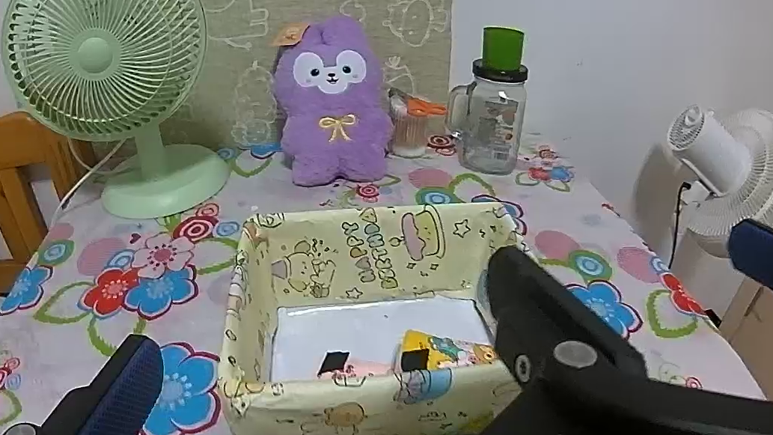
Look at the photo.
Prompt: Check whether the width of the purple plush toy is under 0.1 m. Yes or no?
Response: no

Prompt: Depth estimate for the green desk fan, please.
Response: 0.357 m

